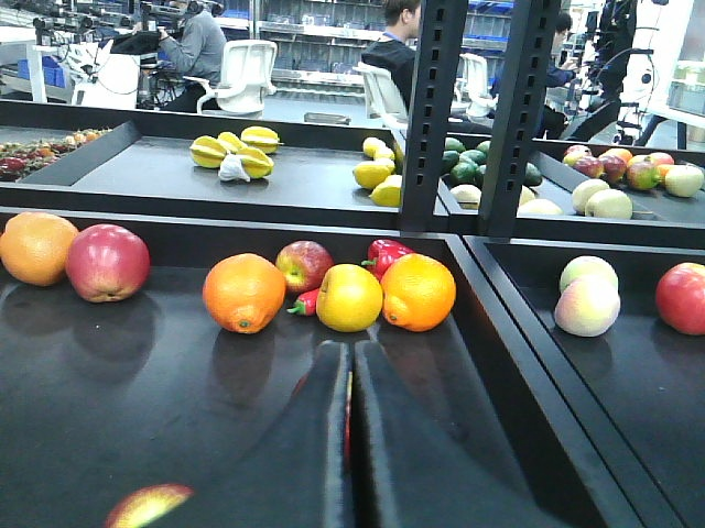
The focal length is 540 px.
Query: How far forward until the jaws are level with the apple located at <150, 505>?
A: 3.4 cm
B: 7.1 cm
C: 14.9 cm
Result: C
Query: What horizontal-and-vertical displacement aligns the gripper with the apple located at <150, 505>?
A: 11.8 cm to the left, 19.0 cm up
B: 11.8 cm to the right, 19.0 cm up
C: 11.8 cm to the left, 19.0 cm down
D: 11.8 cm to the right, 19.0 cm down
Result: C
